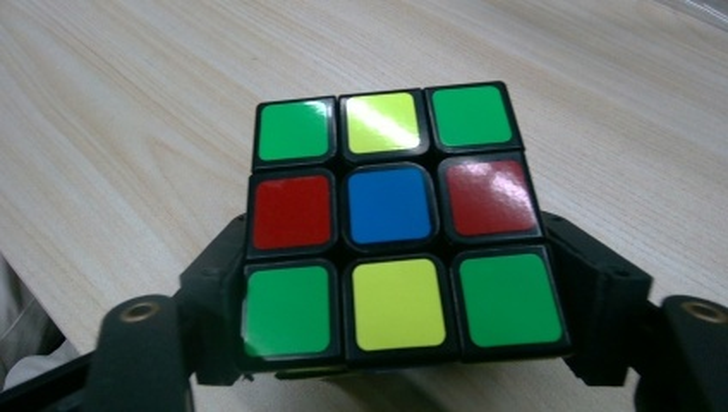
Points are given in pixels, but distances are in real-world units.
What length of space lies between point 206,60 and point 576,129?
0.159 m

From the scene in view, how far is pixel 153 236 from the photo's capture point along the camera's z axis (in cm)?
13.6

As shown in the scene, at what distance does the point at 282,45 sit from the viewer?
17.0cm

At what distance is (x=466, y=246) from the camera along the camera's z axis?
0.068 metres

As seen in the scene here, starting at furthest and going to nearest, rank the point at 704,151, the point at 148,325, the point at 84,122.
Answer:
the point at 84,122 → the point at 704,151 → the point at 148,325

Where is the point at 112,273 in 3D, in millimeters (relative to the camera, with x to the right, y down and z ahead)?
(-89, 24, 131)

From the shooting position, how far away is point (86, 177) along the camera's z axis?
0.148 m

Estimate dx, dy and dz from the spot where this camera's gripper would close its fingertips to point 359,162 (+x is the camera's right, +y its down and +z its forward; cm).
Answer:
(-1.0, -1.5, -3.5)

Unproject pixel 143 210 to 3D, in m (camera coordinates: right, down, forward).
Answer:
(-0.083, 0.002, 0.140)

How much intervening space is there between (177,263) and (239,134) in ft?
0.182

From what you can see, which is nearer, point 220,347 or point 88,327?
point 220,347

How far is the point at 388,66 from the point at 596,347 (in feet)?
0.430

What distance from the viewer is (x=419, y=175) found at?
74 mm

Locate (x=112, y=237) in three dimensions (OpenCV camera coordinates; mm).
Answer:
(-93, 12, 137)

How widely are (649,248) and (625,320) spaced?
0.250 ft

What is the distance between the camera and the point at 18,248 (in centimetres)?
13.8

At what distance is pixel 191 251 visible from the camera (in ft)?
0.433

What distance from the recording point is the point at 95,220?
14.0cm

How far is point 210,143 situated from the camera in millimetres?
151

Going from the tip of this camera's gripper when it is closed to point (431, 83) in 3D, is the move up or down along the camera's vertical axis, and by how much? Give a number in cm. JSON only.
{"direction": "up", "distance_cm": 5.7}

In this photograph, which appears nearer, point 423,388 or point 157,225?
point 423,388

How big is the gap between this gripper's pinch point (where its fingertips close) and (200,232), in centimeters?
7.2

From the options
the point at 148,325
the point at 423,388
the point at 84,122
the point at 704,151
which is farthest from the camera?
the point at 84,122

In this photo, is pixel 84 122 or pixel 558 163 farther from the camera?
pixel 84 122

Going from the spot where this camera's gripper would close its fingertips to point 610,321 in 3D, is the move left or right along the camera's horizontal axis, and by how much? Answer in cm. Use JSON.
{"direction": "right", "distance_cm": 3.3}

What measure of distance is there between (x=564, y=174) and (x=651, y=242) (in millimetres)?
35

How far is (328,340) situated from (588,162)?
12.0 cm
